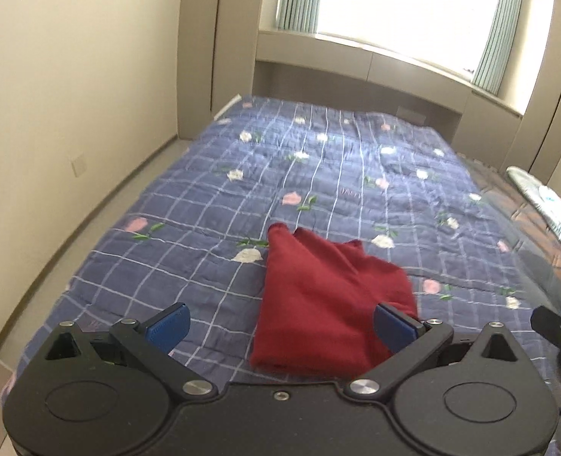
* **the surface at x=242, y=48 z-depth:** 1516 mm.
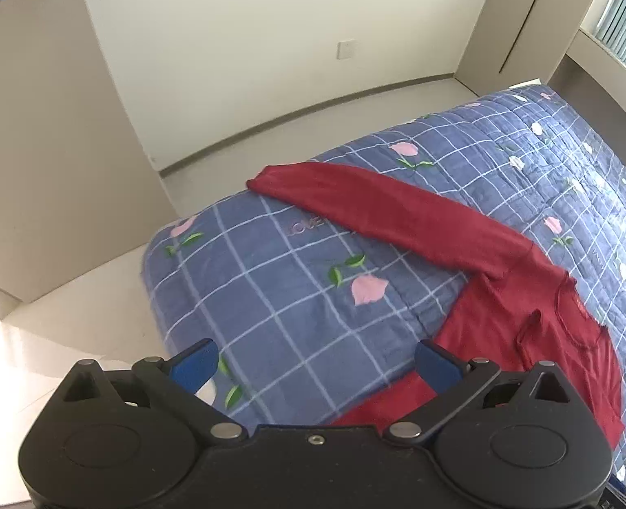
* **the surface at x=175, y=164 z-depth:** 1156 mm.
